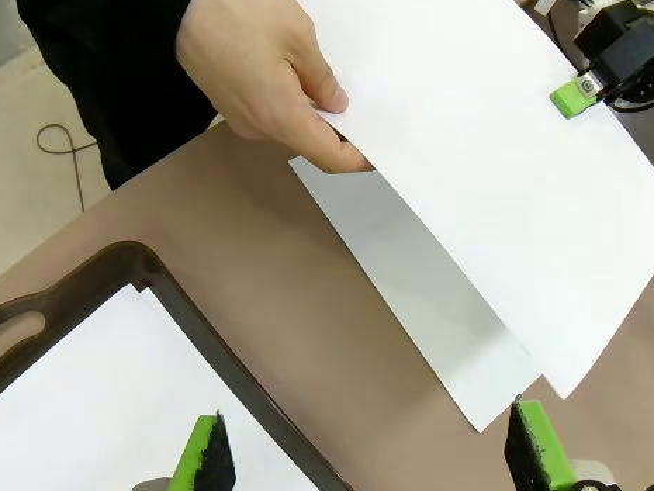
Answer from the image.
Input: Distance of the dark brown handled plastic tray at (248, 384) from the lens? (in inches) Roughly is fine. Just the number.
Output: 14
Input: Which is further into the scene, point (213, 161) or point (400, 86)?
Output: point (213, 161)
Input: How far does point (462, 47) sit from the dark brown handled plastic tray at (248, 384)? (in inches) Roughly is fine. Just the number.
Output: 11
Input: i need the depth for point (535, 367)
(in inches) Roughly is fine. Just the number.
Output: 17
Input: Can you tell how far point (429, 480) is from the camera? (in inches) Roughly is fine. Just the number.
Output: 15
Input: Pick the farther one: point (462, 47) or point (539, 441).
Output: point (462, 47)
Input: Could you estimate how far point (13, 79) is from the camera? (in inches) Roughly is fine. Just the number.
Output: 54
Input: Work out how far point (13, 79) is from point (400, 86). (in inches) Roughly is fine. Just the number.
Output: 61
